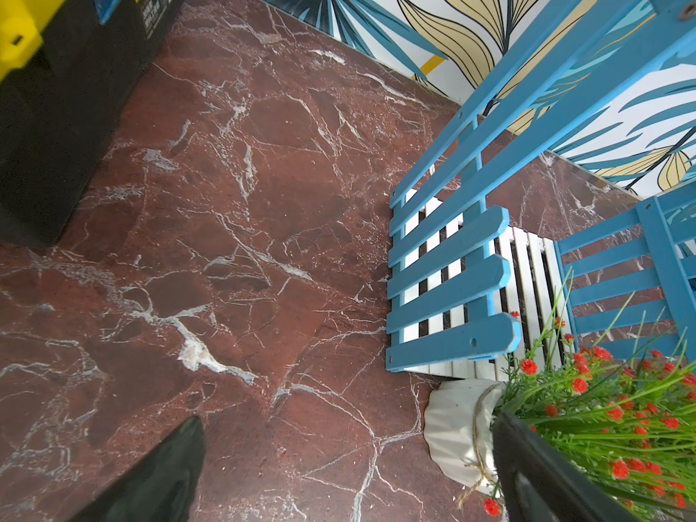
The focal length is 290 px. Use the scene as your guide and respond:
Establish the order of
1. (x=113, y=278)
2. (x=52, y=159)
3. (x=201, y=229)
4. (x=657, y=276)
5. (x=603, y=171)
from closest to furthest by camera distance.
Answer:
(x=52, y=159) < (x=113, y=278) < (x=201, y=229) < (x=657, y=276) < (x=603, y=171)

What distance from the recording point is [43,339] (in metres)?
0.216

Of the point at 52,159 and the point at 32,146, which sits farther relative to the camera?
the point at 52,159

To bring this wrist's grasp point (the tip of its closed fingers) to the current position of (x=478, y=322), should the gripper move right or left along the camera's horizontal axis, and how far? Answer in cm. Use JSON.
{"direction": "right", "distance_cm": 8.4}

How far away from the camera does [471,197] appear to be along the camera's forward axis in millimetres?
225

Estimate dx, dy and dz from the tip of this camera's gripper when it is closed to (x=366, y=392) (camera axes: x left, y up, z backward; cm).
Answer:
(-1.8, -7.3, -19.7)

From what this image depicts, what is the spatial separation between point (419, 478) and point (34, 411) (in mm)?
316

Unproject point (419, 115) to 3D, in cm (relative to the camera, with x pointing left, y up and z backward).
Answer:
(-11.5, 21.9, -46.9)

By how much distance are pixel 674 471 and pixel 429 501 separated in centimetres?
18.5

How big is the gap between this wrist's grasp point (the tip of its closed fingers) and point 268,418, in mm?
190

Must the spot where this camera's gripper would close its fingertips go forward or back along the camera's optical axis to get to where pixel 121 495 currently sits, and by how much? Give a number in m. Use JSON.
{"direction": "back", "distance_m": 0.032}

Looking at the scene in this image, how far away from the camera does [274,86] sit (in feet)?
1.232

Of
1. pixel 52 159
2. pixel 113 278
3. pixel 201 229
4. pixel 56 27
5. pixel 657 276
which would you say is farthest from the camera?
pixel 657 276

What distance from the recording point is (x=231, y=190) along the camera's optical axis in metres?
0.309

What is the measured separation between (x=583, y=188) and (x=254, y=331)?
681 millimetres

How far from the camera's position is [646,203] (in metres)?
0.358

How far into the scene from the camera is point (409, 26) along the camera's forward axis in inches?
18.01

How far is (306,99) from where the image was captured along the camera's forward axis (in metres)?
0.389

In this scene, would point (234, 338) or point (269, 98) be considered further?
point (269, 98)

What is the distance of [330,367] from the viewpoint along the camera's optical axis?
288 millimetres

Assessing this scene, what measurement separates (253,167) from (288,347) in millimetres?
188

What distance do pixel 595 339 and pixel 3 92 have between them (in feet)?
2.187

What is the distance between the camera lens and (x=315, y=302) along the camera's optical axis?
0.304 meters

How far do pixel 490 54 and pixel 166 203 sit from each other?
531 millimetres

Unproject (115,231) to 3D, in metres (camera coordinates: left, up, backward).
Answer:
(0.204, 0.024, -0.257)

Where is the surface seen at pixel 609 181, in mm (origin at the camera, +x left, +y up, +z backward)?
(-582, 165, -648)

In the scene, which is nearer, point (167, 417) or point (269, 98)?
point (167, 417)
